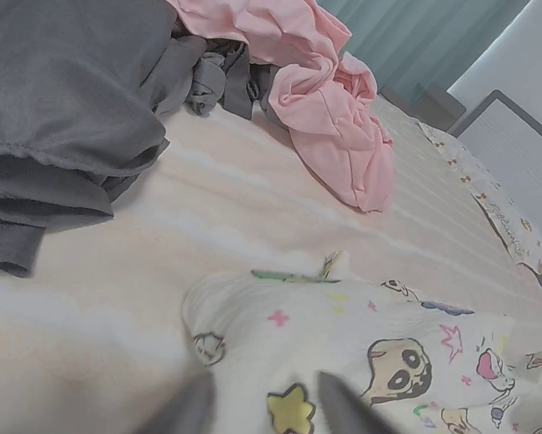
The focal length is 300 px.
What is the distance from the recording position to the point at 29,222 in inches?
4.44

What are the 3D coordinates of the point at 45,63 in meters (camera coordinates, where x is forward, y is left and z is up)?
(0.094, 0.090, 0.062)

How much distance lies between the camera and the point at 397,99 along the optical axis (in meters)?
1.69

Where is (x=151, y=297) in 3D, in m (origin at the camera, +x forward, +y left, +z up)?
(0.136, 0.058, -0.039)

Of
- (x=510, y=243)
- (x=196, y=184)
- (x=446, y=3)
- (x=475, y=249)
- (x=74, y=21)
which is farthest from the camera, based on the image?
(x=446, y=3)

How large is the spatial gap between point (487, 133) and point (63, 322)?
1.82m

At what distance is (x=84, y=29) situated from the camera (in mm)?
114

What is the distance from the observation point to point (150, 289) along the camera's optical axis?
0.14m

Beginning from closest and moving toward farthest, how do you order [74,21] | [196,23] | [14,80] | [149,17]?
[14,80] < [74,21] < [149,17] < [196,23]

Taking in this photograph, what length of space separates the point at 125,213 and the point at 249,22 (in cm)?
23.4

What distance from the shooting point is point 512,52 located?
1297 millimetres

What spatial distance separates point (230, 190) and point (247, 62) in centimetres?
17.5

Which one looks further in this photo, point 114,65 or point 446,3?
point 446,3

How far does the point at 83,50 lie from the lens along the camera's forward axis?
0.11m

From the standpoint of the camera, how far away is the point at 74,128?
10.3 centimetres

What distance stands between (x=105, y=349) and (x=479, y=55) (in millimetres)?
2219

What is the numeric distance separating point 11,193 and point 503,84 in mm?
1991

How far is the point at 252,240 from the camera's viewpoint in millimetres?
207

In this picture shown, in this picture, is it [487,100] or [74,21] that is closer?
[74,21]

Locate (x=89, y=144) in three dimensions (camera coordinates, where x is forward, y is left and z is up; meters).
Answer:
(0.109, 0.074, 0.030)

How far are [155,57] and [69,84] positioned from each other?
71 millimetres

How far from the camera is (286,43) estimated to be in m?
0.30

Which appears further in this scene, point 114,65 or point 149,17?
point 149,17
